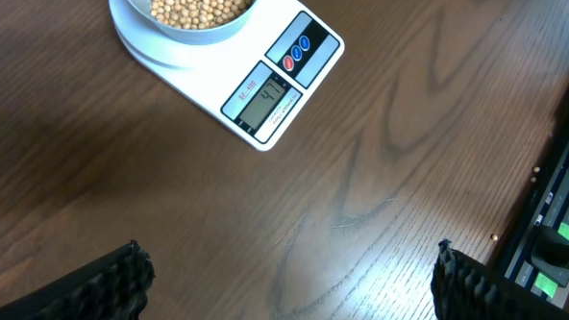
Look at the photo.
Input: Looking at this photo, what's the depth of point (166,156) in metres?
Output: 0.308 m.
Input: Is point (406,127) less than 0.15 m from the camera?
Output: No.
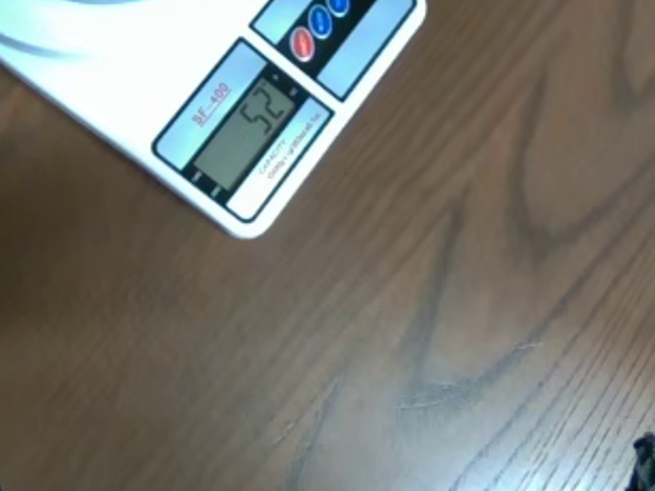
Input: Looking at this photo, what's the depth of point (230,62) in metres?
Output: 0.310 m.
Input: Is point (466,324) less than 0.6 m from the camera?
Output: Yes.
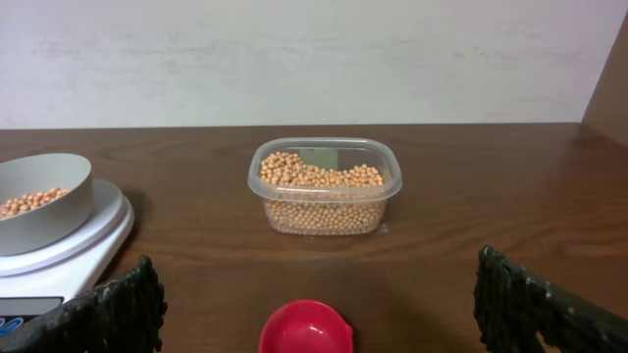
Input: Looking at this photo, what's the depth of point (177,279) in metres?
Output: 0.302 m.
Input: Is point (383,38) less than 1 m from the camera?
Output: Yes.
